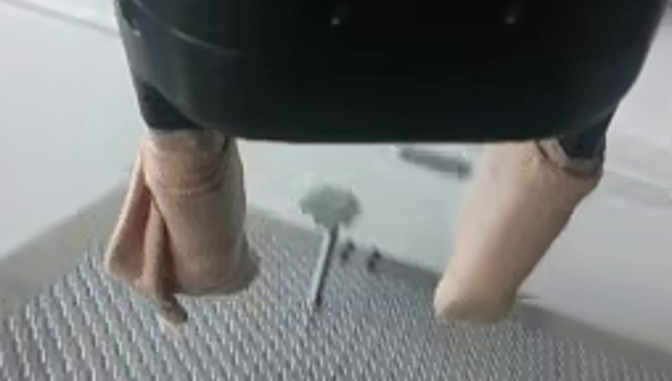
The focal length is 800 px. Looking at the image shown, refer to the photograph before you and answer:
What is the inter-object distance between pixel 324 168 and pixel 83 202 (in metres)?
0.482

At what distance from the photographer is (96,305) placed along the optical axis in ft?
2.115

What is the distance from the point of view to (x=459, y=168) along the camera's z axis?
1306mm

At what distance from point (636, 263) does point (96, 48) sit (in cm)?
95.9

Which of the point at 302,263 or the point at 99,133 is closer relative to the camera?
the point at 302,263

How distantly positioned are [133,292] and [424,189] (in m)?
0.732

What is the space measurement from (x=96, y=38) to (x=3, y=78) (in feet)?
0.706

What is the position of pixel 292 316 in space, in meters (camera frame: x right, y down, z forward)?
(-0.039, 0.112, 0.709)

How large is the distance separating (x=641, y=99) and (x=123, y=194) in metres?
0.980

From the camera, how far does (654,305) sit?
126.4 cm

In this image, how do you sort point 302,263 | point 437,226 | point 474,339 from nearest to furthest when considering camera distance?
point 474,339 → point 302,263 → point 437,226

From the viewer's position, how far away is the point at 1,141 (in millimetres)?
1509

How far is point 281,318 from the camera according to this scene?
27.56 inches

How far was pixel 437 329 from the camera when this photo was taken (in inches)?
29.70

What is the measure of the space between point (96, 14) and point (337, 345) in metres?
0.944

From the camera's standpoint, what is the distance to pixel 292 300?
0.735 m

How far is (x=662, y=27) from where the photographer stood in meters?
1.401

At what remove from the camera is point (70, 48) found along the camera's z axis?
1.406m

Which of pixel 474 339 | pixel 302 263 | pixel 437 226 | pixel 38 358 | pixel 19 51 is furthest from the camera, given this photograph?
pixel 19 51

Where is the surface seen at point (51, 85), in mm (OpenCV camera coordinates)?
(-512, -188, 1442)

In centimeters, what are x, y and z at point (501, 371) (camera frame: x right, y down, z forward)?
(14.6, 16.0, 71.2)

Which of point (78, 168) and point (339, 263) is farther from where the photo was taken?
point (78, 168)

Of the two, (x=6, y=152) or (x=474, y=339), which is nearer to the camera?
(x=474, y=339)
